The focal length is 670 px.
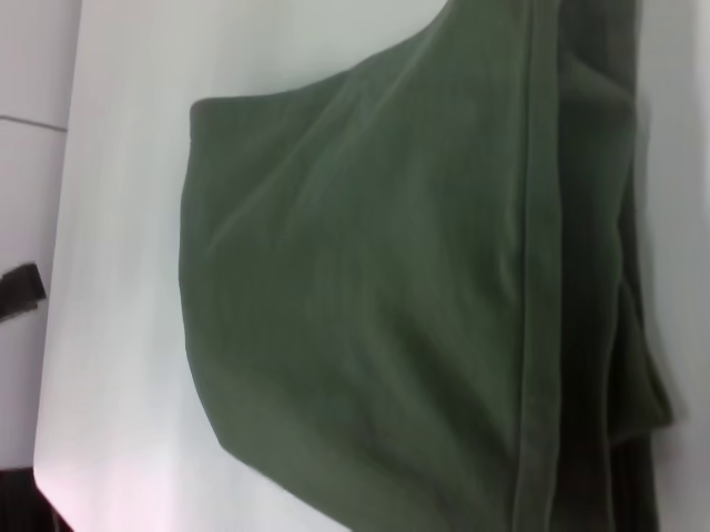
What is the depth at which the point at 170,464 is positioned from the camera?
1.607 ft

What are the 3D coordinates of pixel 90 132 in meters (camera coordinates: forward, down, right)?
(0.699, -0.140, -0.280)

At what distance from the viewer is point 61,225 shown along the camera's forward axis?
0.753 metres

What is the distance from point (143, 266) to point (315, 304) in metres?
0.271

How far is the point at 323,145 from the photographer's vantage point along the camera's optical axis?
13.95 inches

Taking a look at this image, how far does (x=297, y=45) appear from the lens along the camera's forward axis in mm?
408

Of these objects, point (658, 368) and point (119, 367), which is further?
point (119, 367)

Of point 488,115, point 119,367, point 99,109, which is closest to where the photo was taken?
point 488,115

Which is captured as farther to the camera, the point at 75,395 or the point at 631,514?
the point at 75,395

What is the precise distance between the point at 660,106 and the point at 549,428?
11.4 centimetres

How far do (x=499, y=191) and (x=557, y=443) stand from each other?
0.096 metres

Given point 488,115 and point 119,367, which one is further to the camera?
point 119,367

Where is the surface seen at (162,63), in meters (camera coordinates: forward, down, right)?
(0.570, -0.172, -0.167)

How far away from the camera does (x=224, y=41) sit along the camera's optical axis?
0.485 m

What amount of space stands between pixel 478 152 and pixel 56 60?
2.190 ft

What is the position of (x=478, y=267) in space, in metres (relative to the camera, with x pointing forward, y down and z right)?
(0.264, 0.000, 0.046)

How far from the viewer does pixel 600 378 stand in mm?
222

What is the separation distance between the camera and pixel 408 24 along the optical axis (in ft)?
1.086

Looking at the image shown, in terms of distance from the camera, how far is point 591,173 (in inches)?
9.28

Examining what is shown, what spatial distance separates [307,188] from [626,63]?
0.575 feet

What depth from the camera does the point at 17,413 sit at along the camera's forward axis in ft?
2.556

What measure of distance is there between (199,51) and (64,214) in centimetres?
32.3

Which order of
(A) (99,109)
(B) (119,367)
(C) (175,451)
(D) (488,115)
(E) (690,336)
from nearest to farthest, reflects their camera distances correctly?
(E) (690,336) → (D) (488,115) → (C) (175,451) → (B) (119,367) → (A) (99,109)
